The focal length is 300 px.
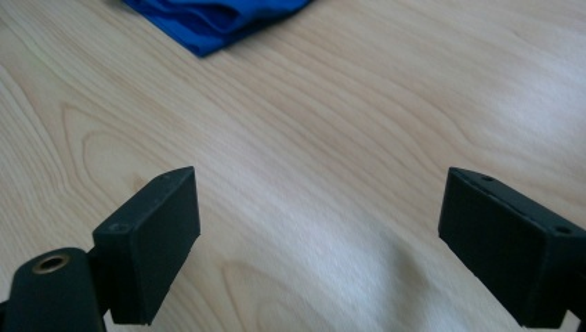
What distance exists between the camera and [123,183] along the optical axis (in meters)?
0.133

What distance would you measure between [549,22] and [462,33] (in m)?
0.065

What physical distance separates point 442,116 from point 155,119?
149 millimetres

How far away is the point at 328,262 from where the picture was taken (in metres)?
0.115

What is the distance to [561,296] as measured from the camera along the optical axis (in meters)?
0.063

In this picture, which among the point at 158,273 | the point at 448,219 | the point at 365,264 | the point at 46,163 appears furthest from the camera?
the point at 46,163

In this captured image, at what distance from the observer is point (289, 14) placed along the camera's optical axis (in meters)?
0.208

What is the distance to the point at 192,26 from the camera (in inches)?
7.59

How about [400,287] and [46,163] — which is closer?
[400,287]

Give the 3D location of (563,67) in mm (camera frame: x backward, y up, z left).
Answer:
(-179, 59, -163)

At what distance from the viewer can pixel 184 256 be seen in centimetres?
8.5

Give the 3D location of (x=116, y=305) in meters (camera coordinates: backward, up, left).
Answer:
(-0.064, -0.030, 0.038)

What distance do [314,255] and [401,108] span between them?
0.302 ft

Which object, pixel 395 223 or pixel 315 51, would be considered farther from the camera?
pixel 315 51

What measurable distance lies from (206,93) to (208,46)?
3.5 cm

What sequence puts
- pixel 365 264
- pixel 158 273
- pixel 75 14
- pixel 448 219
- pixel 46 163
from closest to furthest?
pixel 158 273
pixel 448 219
pixel 365 264
pixel 46 163
pixel 75 14

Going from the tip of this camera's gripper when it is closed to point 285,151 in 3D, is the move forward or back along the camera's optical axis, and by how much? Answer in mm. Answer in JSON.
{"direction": "forward", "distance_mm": 31}

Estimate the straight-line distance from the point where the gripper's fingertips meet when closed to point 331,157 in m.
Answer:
0.032

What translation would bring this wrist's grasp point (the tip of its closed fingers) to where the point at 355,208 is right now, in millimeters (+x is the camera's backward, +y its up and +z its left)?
(-16, -12, -18)

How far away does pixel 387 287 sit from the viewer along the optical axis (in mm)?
110

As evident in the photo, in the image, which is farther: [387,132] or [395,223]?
[387,132]

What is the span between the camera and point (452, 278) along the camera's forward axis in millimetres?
112

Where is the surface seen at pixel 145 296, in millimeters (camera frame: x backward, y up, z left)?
(-64, -28, 32)

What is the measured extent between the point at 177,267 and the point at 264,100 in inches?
4.10

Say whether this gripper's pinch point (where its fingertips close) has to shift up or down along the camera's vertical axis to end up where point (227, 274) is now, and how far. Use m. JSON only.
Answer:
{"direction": "down", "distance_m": 0.034}

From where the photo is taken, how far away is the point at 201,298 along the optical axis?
0.107 meters

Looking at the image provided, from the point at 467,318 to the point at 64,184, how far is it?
171 mm
